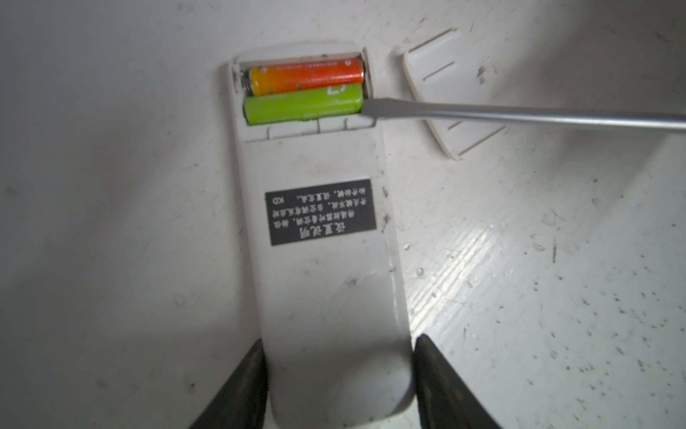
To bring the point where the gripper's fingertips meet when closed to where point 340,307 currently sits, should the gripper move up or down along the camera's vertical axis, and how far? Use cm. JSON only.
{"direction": "up", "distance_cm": 1.9}

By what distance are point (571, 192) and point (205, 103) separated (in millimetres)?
161

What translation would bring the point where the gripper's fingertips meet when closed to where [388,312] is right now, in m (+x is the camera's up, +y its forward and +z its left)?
(0.017, -0.009, -0.017)

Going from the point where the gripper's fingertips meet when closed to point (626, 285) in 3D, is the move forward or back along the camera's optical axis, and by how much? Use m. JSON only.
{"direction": "forward", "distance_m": 0.021}

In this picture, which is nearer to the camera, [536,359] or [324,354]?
[324,354]

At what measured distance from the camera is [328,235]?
0.273 feet

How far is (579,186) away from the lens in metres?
0.111

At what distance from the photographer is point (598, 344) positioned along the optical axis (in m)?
0.113

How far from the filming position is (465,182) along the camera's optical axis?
10.2 centimetres

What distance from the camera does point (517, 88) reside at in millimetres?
106

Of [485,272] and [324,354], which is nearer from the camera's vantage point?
[324,354]

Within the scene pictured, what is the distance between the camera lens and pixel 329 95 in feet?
0.283

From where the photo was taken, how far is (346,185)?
0.279 feet

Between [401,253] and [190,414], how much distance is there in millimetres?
100

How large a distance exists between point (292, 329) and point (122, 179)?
81 millimetres

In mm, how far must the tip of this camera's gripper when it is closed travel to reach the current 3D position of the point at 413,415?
44

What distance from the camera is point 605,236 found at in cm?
11.3

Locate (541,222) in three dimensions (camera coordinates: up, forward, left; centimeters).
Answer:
(-0.6, 10.8, -9.0)

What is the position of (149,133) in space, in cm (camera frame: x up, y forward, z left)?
(2.6, 9.0, 7.2)

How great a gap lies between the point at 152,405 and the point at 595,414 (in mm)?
192

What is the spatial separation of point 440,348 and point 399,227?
2.06 inches

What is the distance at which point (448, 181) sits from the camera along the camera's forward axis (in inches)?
3.99

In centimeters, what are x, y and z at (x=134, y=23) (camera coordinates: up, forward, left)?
(6.5, 9.0, 7.7)

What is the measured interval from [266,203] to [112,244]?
61mm

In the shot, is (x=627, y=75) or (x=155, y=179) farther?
(x=627, y=75)
